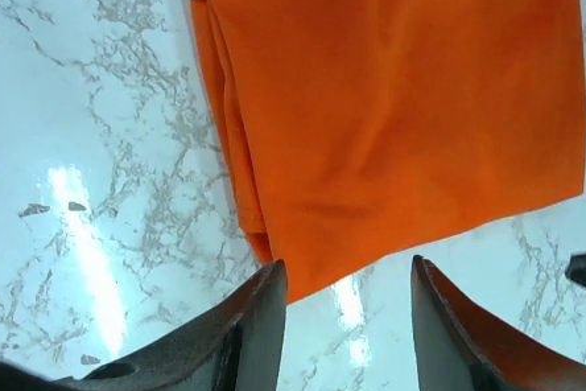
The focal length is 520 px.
Is the orange cloth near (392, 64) sitting left or right of the fingertips?
[A] left
[B] right
B
Estimate how much forward motion is left before the fingertips draw even with the orange cloth.
[A] 3.5 centimeters
[B] 16.6 centimeters
[C] 35.8 centimeters
[D] 7.6 centimeters
B
